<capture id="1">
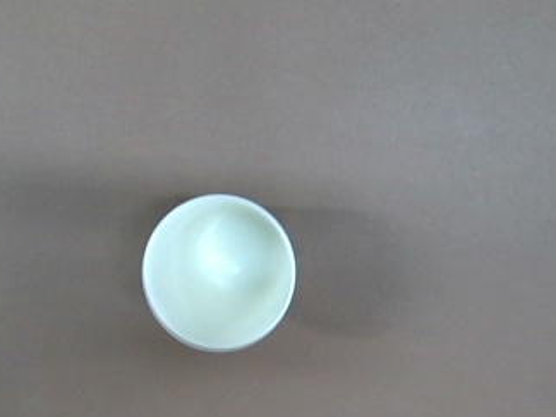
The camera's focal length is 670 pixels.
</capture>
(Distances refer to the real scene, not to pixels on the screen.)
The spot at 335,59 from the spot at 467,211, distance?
Close to 0.118 m.
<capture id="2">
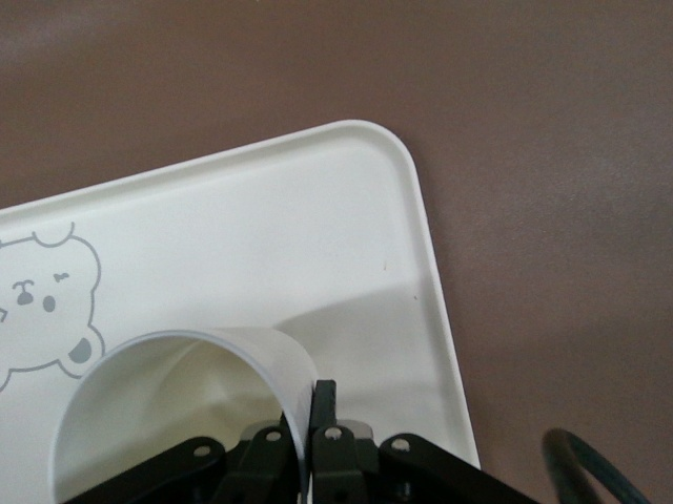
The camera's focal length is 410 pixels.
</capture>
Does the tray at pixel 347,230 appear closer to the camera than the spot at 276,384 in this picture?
No.
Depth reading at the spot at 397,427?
I'd estimate 0.204 m.
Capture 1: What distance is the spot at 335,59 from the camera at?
It's 0.392 m away.
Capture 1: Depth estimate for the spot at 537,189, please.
Roughly 0.386 m from the viewpoint.
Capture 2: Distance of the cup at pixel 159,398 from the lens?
I'd say 0.179 m.
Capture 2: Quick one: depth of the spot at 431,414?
It's 0.202 m away.
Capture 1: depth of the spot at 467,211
Around 0.391 m.
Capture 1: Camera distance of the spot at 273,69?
Its depth is about 0.395 m.
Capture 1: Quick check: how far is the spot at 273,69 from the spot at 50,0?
I'd say 0.139 m.
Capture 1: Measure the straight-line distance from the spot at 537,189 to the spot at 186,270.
Roughly 0.209 m in a straight line.
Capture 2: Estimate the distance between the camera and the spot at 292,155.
0.217 m.
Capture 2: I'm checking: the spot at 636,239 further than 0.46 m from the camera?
No.
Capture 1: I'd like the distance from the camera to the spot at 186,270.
It's roughly 0.379 m from the lens.
